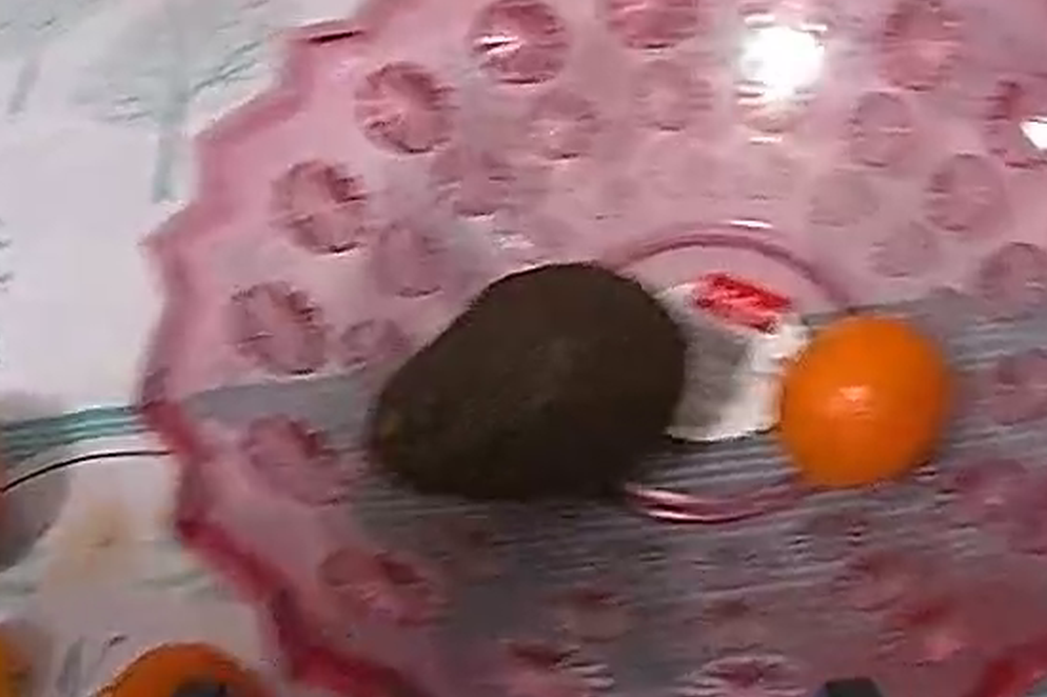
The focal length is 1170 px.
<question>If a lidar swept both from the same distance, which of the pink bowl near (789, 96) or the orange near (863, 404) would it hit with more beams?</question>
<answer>the pink bowl</answer>
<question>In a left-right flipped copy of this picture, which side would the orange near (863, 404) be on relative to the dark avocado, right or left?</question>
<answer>left</answer>
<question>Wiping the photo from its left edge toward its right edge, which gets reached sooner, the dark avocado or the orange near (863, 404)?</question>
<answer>the dark avocado</answer>
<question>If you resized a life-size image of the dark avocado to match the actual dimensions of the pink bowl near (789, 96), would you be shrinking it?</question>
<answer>no</answer>
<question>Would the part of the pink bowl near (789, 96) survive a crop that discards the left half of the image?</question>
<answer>yes</answer>
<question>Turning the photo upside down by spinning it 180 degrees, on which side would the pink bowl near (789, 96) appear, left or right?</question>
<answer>left</answer>
